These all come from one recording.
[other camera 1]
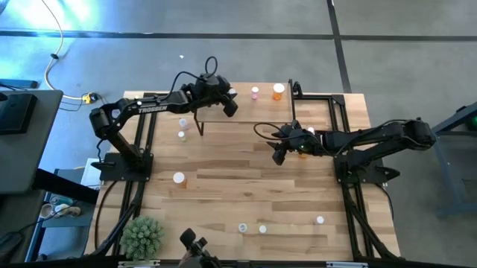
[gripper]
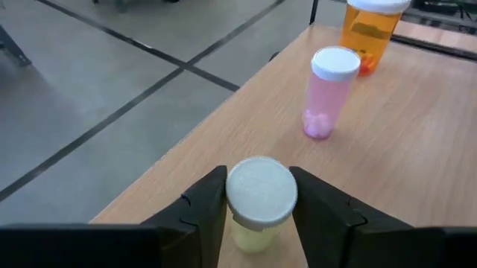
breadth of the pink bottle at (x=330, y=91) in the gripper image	0.026 metres.
